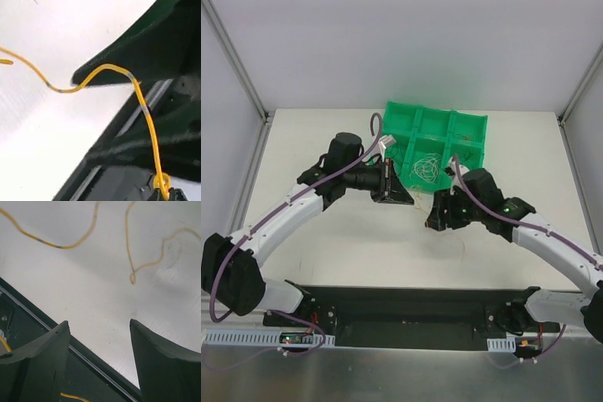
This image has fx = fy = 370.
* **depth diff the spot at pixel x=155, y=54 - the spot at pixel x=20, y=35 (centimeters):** -13.2
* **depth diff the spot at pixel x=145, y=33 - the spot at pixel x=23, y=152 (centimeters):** -14.8
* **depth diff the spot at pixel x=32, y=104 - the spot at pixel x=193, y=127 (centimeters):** 20.1
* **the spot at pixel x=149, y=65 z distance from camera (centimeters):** 25.3
